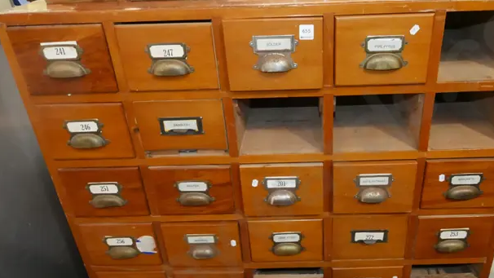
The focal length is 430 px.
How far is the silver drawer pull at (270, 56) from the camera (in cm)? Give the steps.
Opposite edges: (250, 43), (296, 43)
Physical size ≈ 8.3 cm
Size in the image = 296 - 250 = 46 px
Distance from the camera = focal length * physical size / size in the image = 430 * 8.3 / 46 = 77.6 cm
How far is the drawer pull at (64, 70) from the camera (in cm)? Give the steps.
Opposite edges: (44, 70), (89, 70)
Physical size ≈ 8.1 cm
Size in the image = 89 - 44 = 45 px
Distance from the camera = focal length * physical size / size in the image = 430 * 8.1 / 45 = 77.4 cm
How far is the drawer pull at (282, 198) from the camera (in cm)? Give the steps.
Opposite edges: (265, 198), (298, 198)
Physical size ≈ 7.0 cm
Size in the image = 298 - 265 = 33 px
Distance from the camera = focal length * physical size / size in the image = 430 * 7.0 / 33 = 91.2 cm
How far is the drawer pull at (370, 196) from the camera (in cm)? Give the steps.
Opposite edges: (356, 196), (389, 194)
Physical size ≈ 7.4 cm
Size in the image = sqrt((389 - 356)^2 + (196 - 194)^2) = 33 px
Distance from the camera = focal length * physical size / size in the image = 430 * 7.4 / 33 = 96.4 cm
